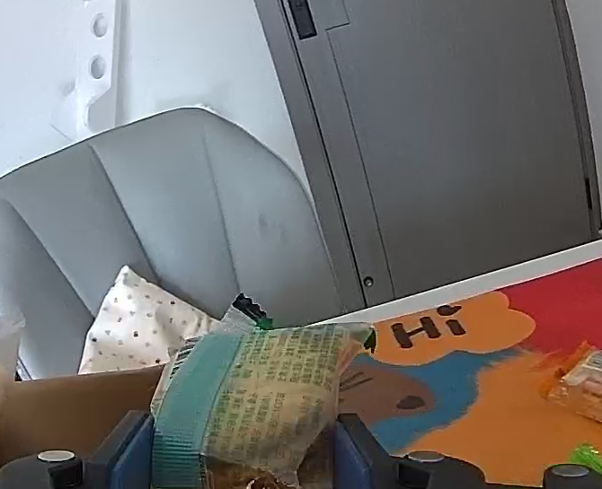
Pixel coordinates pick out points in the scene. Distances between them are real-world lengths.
distance from pixel x=223, y=174 to pixel x=275, y=385? Answer: 83.7 cm
How far off is pixel x=548, y=93 from pixel x=207, y=167? Answer: 130.2 cm
Pixel x=207, y=167 or pixel x=539, y=130, farther from camera? Answer: Pixel x=539, y=130
For this image, determine the depth of pixel x=223, y=174. Answer: 95.3 cm
